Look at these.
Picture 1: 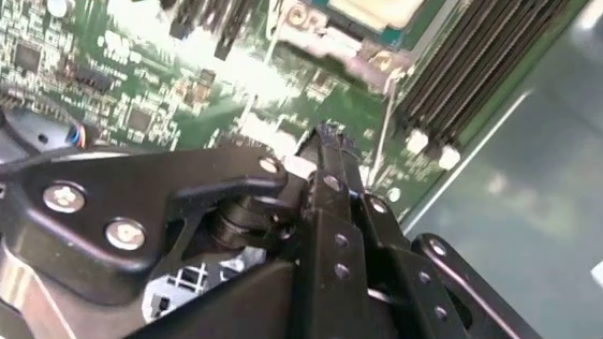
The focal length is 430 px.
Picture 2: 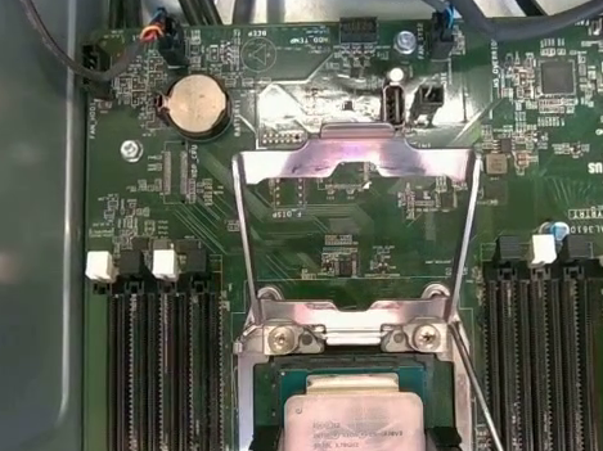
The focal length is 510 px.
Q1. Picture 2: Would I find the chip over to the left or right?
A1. Right

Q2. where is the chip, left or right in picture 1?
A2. Left

